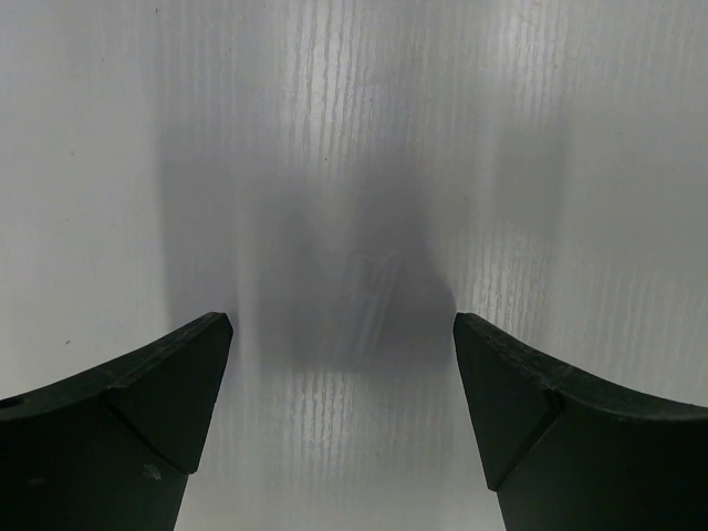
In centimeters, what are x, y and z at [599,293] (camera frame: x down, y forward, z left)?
(0.8, 15.3, -8.6)

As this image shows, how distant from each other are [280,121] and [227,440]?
117mm

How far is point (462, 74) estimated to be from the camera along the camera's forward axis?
0.14m

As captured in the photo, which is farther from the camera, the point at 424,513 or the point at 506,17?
the point at 424,513

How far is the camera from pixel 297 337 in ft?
0.51

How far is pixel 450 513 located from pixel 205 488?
0.319ft

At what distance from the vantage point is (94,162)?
14.0cm

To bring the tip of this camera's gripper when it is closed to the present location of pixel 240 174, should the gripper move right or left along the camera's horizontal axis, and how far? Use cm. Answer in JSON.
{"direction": "left", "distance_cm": 3.2}

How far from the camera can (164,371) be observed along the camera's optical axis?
0.332 feet

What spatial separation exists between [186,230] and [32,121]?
58mm

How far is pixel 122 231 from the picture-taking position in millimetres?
145

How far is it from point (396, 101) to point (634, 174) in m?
0.08

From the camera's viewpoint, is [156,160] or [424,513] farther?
[424,513]

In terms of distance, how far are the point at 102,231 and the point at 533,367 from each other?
5.46 inches

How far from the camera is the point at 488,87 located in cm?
13.8

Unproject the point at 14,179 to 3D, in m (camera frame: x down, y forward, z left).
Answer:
(-0.030, 0.141, 0.113)

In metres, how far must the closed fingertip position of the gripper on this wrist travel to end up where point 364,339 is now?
0.01

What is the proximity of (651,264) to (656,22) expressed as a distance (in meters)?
0.08

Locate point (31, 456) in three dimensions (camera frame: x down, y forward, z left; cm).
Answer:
(2.6, 6.1, 4.6)

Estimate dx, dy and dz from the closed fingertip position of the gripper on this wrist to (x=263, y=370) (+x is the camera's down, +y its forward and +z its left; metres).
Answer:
(0.019, 0.007, 0.028)

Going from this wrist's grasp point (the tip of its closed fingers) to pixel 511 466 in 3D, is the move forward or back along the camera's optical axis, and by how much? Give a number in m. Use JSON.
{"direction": "back", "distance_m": 0.052}

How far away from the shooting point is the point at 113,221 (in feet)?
0.47

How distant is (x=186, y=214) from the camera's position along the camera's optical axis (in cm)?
14.4

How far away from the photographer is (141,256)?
14.7cm

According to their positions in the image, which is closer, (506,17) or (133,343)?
(506,17)
